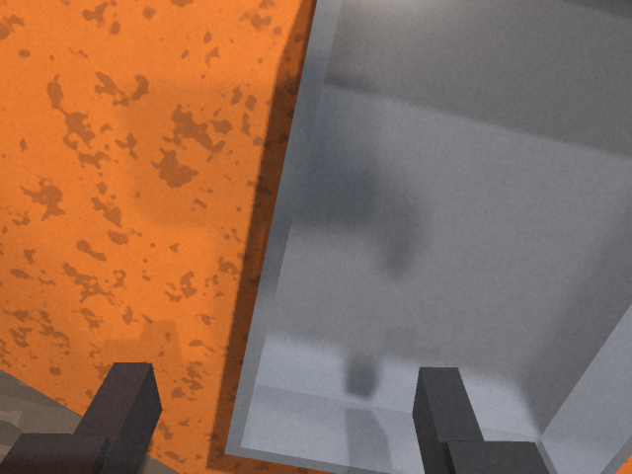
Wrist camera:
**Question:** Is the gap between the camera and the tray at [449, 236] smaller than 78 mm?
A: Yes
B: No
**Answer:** B

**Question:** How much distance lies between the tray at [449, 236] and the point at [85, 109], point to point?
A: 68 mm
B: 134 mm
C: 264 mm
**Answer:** B

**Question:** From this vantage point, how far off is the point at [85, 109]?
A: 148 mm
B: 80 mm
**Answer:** A

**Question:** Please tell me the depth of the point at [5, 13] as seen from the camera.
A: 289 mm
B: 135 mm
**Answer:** B

